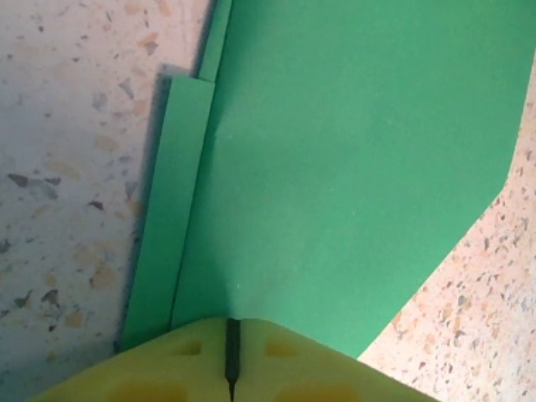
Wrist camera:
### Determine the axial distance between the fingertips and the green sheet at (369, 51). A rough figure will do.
About 3 centimetres.

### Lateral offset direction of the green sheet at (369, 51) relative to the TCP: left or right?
That's right.

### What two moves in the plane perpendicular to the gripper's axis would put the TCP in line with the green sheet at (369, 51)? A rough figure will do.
Shift 2 centimetres to the right and 4 centimetres up.

